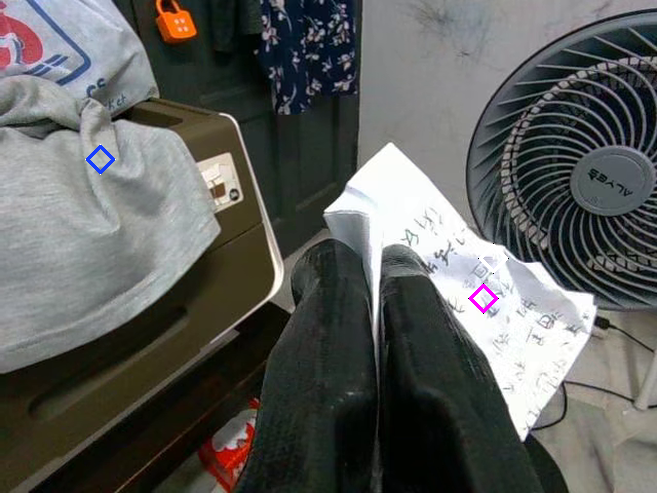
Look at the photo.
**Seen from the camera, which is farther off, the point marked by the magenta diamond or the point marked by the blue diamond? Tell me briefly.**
Looks like the point marked by the blue diamond.

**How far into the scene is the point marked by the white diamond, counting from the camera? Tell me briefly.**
Close to 12.1cm.

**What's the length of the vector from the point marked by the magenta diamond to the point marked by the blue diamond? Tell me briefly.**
Around 26.7cm.

